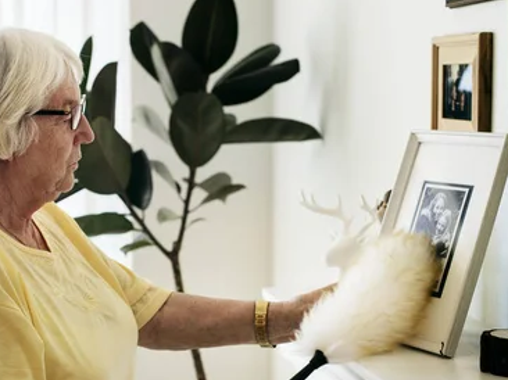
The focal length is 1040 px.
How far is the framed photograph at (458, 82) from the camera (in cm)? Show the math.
Opposite edges: (463, 33), (461, 131)
Actual size ≈ 15.0 cm
Size in the image = √((463 − 461)² + (131 − 33)²) = 98 px
Distance from the camera = focal length × actual size ÷ size in the image = 1040 × 15.0 ÷ 98 = 159.2 cm
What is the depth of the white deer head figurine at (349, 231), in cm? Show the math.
Opposite edges: (301, 197), (389, 197)
Actual size ≈ 14.3 cm
Size in the image = 389 − 301 = 88 px
Distance from the camera = focal length × actual size ÷ size in the image = 1040 × 14.3 ÷ 88 = 169.0 cm
